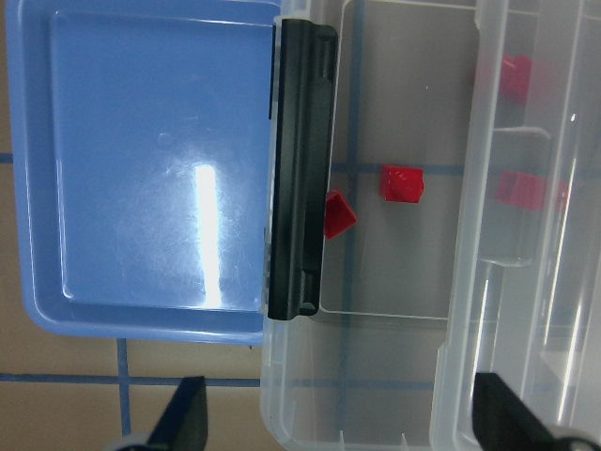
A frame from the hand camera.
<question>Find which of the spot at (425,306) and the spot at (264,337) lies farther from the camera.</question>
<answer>the spot at (425,306)</answer>
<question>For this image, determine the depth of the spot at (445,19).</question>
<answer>40.0 centimeters</answer>
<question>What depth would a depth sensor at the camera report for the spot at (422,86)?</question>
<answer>41.2 centimeters</answer>
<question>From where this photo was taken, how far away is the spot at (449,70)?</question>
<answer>40.9 centimeters</answer>
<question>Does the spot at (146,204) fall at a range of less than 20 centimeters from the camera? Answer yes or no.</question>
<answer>no</answer>
